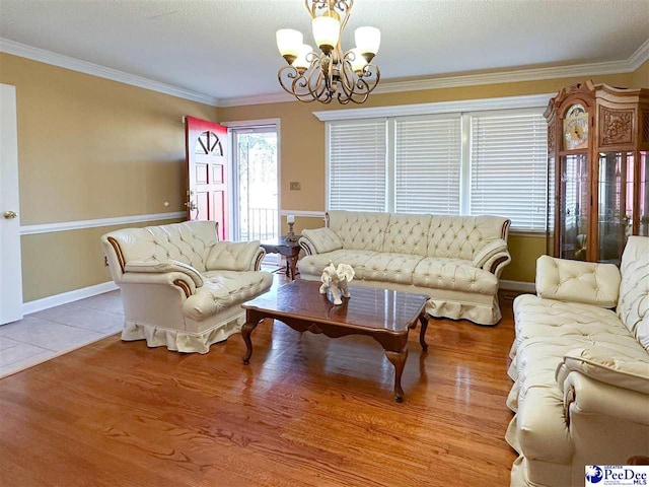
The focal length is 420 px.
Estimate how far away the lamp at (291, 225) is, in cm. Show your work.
Edge pixels: (293, 214), (292, 242)
True size ≈ 33.3 cm
Apparent size = √((293 - 292)² + (242 - 214)²) = 28 px
Depth = focal length × true size / apparent size = 420 × 33.3 / 28 = 499.5 cm
